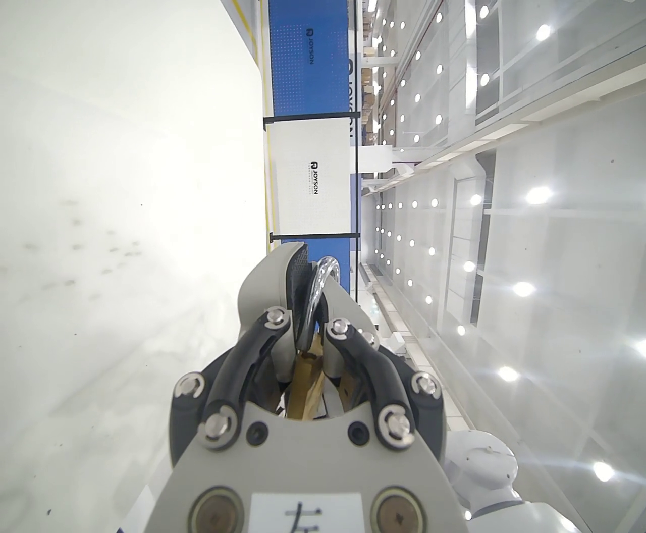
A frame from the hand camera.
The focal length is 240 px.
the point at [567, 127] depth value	4.97 m.
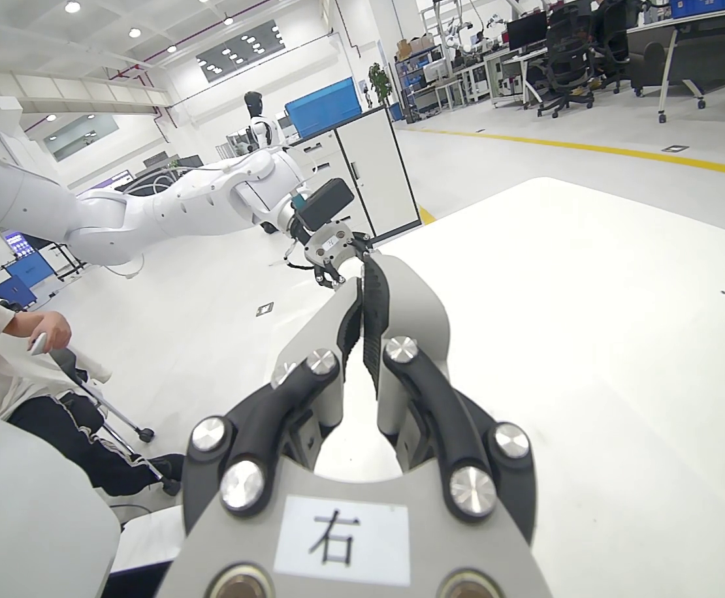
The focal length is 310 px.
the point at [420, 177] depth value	3.48 m.
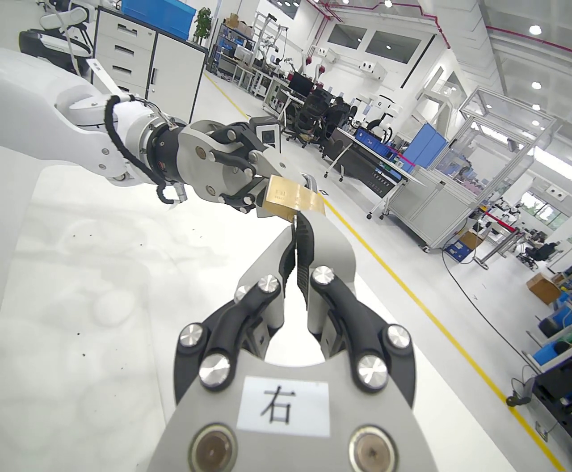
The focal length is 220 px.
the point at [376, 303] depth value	0.48 m.
